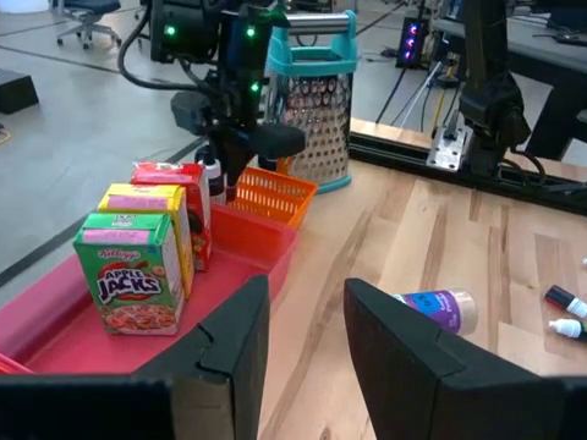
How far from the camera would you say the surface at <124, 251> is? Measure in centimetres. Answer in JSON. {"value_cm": 32.0}
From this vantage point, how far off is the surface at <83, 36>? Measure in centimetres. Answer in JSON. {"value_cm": 397.9}
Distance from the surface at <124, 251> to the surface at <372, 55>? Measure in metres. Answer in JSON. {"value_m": 4.400}
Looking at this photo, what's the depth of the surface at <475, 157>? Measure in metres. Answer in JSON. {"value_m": 0.642}
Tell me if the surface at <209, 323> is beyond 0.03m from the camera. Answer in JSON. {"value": true}
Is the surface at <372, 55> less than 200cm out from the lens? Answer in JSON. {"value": false}
